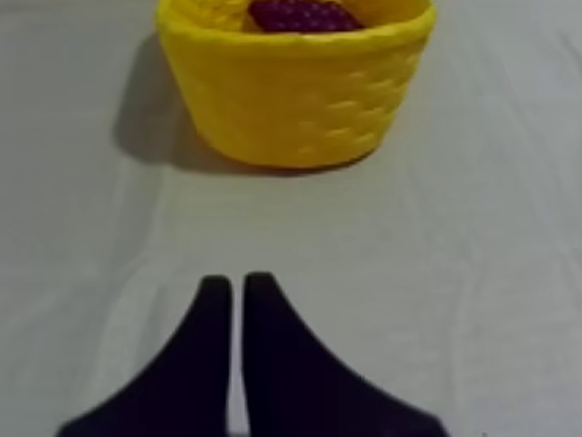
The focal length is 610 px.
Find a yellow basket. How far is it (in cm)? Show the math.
Pixel: (300, 81)
Edge pixels: (161, 44), (426, 44)
Span in pixels = 426 - 161 = 265 px
Physical span: about 17.4 cm
Distance = focal length * physical span / span in pixels = 610 * 17.4 / 265 = 40.1 cm
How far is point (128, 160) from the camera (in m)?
0.463
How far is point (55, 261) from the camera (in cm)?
38.9
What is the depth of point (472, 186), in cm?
40.3
